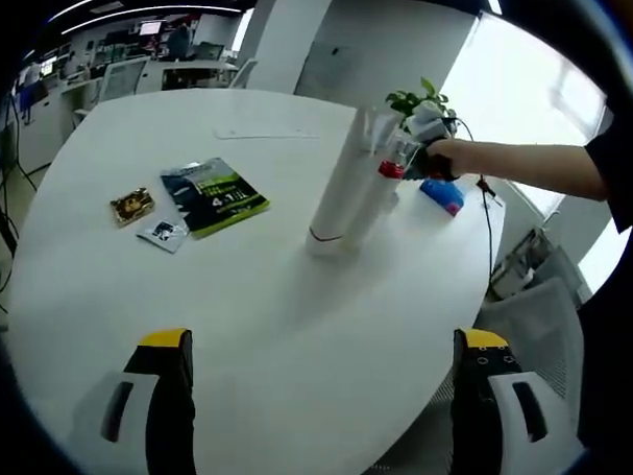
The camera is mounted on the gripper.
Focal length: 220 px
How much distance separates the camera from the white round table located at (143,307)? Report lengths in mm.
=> 153 mm
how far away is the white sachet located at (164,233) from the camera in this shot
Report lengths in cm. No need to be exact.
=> 21 cm
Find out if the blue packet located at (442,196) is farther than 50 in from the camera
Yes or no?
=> no
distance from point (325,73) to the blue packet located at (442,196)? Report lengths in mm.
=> 3367 mm
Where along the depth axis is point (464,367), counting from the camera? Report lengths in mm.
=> 64 mm
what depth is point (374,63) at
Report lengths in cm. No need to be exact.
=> 219 cm
